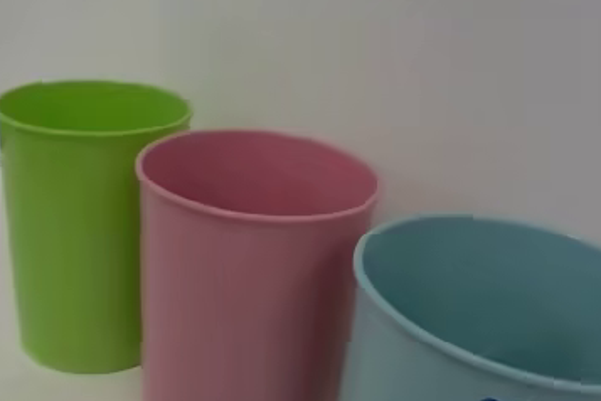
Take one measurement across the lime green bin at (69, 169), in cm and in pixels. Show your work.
True span ≈ 26.7 cm
Edges: (92, 81), (92, 371)
Span in the image = 371 - 81 = 290 px
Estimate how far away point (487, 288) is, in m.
0.403
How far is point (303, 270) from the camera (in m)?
0.393
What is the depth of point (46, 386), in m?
0.568
